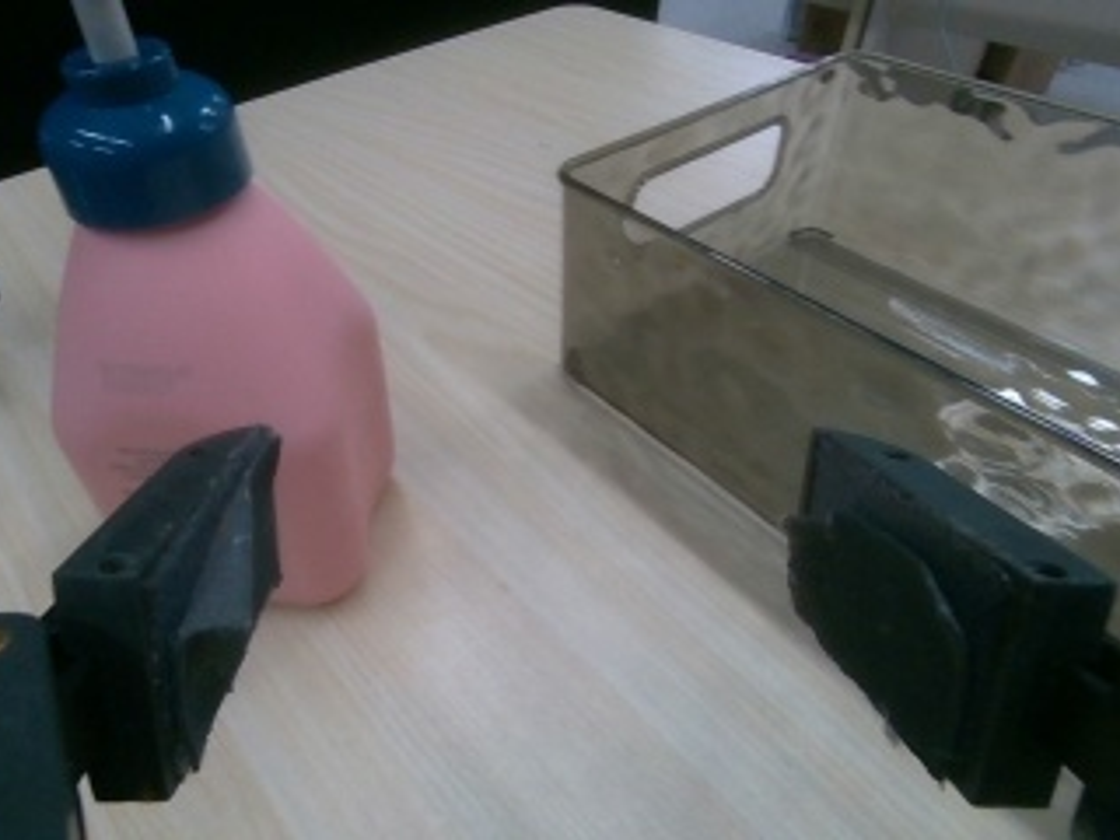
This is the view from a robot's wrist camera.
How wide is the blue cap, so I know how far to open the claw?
The blue cap: about 0.036 m.

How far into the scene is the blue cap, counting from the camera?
It's about 0.136 m away.

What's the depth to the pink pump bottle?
Depth: 0.152 m.

